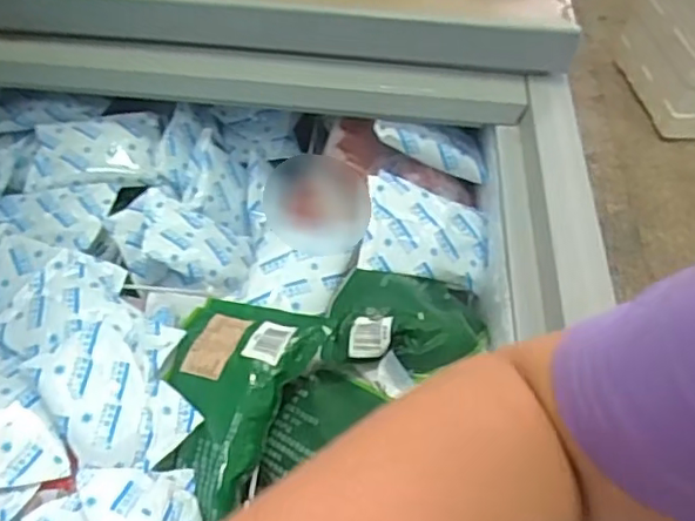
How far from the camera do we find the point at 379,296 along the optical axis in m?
0.644

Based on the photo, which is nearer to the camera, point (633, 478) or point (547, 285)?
point (633, 478)

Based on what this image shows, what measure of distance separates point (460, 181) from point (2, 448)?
0.543 metres

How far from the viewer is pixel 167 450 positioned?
0.567 metres

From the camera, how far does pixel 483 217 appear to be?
765 millimetres

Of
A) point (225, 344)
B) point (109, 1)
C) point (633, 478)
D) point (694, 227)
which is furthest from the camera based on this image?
point (694, 227)

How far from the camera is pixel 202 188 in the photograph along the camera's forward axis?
78.6 centimetres

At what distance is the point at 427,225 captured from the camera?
0.721 meters

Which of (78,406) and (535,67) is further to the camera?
(535,67)

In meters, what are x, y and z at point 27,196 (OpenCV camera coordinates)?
(-0.353, -0.071, 0.748)

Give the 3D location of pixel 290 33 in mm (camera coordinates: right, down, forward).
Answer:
(-63, -249, 759)

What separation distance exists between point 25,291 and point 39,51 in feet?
0.927

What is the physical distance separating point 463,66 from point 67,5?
0.438 m

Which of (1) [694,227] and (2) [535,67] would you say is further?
(1) [694,227]

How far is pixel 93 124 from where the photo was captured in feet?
2.569

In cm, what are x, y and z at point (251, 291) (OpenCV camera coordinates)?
(-9.5, 3.1, 68.5)

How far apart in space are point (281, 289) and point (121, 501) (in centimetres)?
25.2

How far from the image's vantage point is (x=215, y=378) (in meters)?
0.603

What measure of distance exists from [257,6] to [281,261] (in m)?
0.272

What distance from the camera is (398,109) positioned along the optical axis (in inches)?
29.99

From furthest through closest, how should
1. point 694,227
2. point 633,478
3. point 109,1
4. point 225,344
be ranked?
point 694,227
point 109,1
point 225,344
point 633,478

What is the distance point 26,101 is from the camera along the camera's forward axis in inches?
33.06

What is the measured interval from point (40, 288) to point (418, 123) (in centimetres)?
43.2
